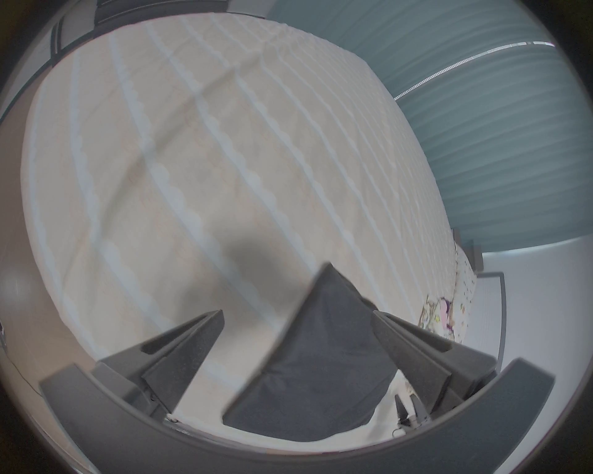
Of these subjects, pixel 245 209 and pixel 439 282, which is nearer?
pixel 245 209

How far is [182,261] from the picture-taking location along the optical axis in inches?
4.72

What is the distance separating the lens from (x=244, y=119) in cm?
16.6

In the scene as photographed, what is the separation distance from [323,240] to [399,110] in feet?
3.490

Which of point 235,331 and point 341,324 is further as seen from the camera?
point 341,324

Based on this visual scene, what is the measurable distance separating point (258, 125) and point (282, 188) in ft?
0.301

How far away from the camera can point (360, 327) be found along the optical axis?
202 millimetres

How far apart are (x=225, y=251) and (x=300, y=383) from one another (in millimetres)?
171

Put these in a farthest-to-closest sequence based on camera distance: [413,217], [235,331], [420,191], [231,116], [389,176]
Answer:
[420,191]
[413,217]
[389,176]
[231,116]
[235,331]

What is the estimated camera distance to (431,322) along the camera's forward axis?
1.197ft

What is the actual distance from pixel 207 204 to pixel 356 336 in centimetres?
24.8

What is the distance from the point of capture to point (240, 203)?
15.5cm

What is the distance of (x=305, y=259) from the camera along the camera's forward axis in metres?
0.188

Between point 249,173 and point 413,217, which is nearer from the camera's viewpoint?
point 249,173

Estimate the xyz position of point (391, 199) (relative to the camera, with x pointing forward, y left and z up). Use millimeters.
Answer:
(338, -228, 88)

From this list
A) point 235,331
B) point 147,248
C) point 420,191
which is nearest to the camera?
point 147,248

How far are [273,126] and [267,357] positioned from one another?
280 millimetres

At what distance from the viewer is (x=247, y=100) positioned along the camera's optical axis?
0.559ft

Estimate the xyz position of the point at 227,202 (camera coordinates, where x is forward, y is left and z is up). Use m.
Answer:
(0.148, 0.066, 0.034)

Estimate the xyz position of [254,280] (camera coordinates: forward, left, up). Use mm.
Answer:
(152, 40, -43)

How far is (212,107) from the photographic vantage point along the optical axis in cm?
14.5

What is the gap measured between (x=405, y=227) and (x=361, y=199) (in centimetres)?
19.8

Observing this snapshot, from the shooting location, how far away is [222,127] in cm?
15.1
